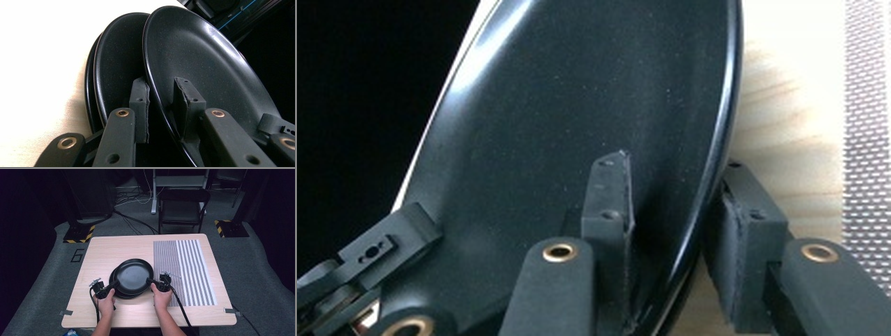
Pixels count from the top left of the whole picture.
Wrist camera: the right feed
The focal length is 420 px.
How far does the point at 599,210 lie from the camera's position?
0.248ft

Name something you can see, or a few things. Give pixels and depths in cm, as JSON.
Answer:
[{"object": "top plate", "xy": [590, 82], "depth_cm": 18.3}]

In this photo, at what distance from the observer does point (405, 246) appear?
21.1cm

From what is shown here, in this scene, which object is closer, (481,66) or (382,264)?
(382,264)

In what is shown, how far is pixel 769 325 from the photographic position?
0.241 feet

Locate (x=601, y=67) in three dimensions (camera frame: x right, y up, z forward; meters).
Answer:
(0.004, 0.043, 0.179)

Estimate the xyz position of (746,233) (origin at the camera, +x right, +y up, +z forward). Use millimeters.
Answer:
(26, -11, 69)

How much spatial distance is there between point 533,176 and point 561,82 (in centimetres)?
4.7

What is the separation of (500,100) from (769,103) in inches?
5.87

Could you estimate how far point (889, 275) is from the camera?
98mm

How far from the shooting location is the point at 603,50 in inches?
7.12

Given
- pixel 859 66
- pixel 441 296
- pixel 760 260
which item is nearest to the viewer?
pixel 760 260

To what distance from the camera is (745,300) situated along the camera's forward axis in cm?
7.3

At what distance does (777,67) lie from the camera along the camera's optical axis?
14.9 cm

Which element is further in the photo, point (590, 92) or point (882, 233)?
point (590, 92)

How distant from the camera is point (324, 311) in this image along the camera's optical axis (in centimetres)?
19.2

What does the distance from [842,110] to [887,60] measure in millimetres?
20

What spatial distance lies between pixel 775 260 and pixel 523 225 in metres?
0.131
